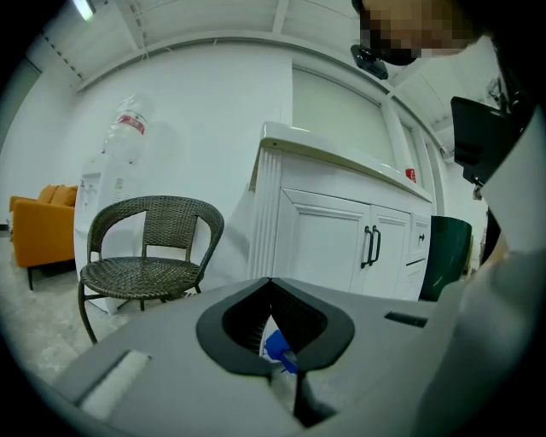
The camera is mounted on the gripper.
Along the viewing direction, how far away is the cabinet doors at (341, 248) (mm)?
About 317 mm.
If you stretched a string from the surface at (295, 113) straight to the cabinet doors at (341, 248), how long would it be (mm)?
About 1245 mm.
How far do you reckon the surface at (392, 226) is from the surface at (183, 224) (mm)?
About 912 mm.
